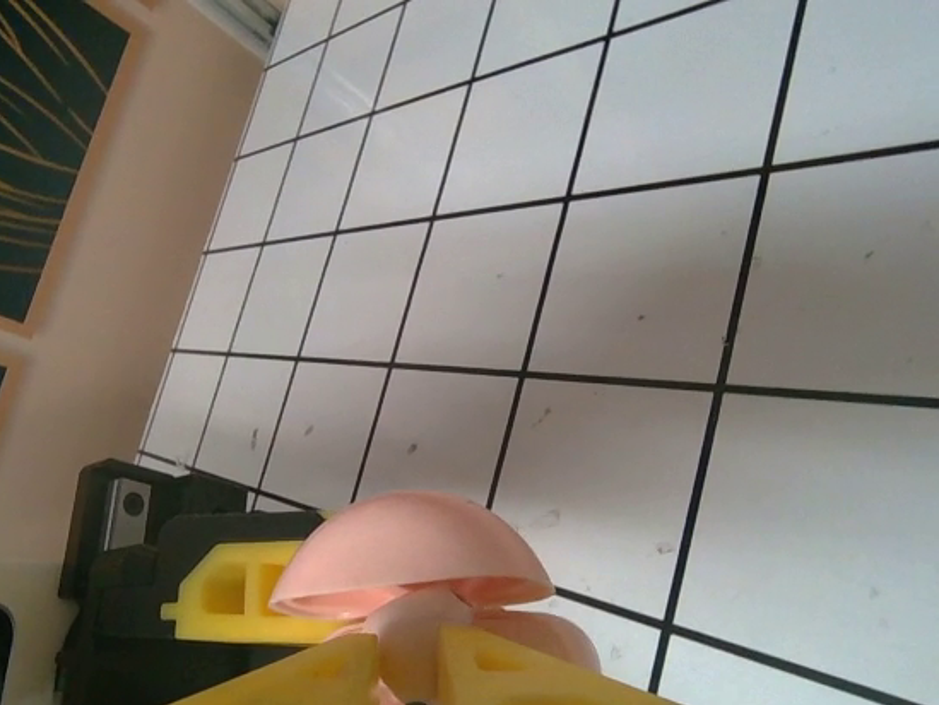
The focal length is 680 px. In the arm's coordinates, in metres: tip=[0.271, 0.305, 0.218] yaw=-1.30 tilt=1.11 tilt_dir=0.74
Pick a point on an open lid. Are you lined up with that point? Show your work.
Open lid: at (409, 545)
Where the gripper would land, going straight down: (412, 667)
Error right in the picture ≈ -0.002 m
Error up in the picture ≈ 0.018 m
Picture right, in the arm's axes = (cos(yaw), sin(yaw)) = (cos(-1.30), sin(-1.30)) = (0.267, -0.964)
Picture up, in the arm's axes = (-sin(yaw), cos(yaw)) = (0.964, 0.267)
Move = error right * picture right + error up * picture up = -0.002 * (0.267, -0.964) + 0.018 * (0.964, 0.267) = (0.017, 0.007) m
Goal = tip + move = (0.271, 0.305) + (0.017, 0.007) = (0.288, 0.312) m
Length of the move = sqrt(0.017^2 + 0.007^2) = 0.018 m
Lined up (within 0.02 m)? 0.018 < 0.02, so yes
